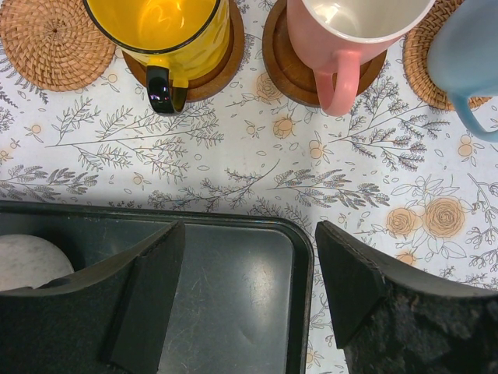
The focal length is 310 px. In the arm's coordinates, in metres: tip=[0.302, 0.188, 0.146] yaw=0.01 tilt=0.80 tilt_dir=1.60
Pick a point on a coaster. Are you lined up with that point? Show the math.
Coaster: at (54, 44)
Spot straight below the gripper: (256, 200)
Offset right in the picture ≈ -0.182 m
Offset up in the picture ≈ 0.143 m
Picture right, in the arm's axes = (cos(yaw), sin(yaw)) = (cos(0.01), sin(0.01)) = (1.000, 0.010)
Picture up, in the arm's axes = (-sin(yaw), cos(yaw)) = (-0.010, 1.000)
Move = offset right × picture right + offset up × picture up = -0.182 × (1.000, 0.010) + 0.143 × (-0.010, 1.000) = (-0.183, 0.141) m
New position = tip + move = (0.302, 0.188) + (-0.183, 0.141) = (0.119, 0.329) m
Distance to move = √((-0.183)² + 0.141²) = 0.231 m
Lined up (within 0.02 m)? 0.231 ≥ 0.02, so no
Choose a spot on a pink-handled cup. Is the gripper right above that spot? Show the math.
Pink-handled cup: at (336, 35)
Spot straight below the gripper: (256, 200)
Offset right in the picture ≈ 0.047 m
Offset up in the picture ≈ 0.103 m
Picture right, in the arm's axes = (cos(yaw), sin(yaw)) = (cos(0.01), sin(0.01)) = (1.000, 0.010)
Picture up, in the arm's axes = (-sin(yaw), cos(yaw)) = (-0.010, 1.000)
Move = offset right × picture right + offset up × picture up = 0.047 × (1.000, 0.010) + 0.103 × (-0.010, 1.000) = (0.046, 0.103) m
New position = tip + move = (0.302, 0.188) + (0.046, 0.103) = (0.348, 0.291) m
Distance to move = √(0.046² + 0.103²) = 0.113 m
Lined up (within 0.02 m)? 0.113 ≥ 0.02, so no
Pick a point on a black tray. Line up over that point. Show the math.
Black tray: at (239, 321)
Spot straight below the gripper: (256, 200)
Offset right in the picture ≈ -0.017 m
Offset up in the picture ≈ -0.120 m
Picture right, in the arm's axes = (cos(yaw), sin(yaw)) = (cos(0.01), sin(0.01)) = (1.000, 0.010)
Picture up, in the arm's axes = (-sin(yaw), cos(yaw)) = (-0.010, 1.000)
Move = offset right × picture right + offset up × picture up = -0.017 × (1.000, 0.010) + (-0.120) × (-0.010, 1.000) = (-0.016, -0.120) m
New position = tip + move = (0.302, 0.188) + (-0.016, -0.120) = (0.286, 0.068) m
Distance to move = √((-0.016)² + (-0.120)²) = 0.121 m
Lined up before the move (within 0.02 m)? 0.121 ≥ 0.02, so no
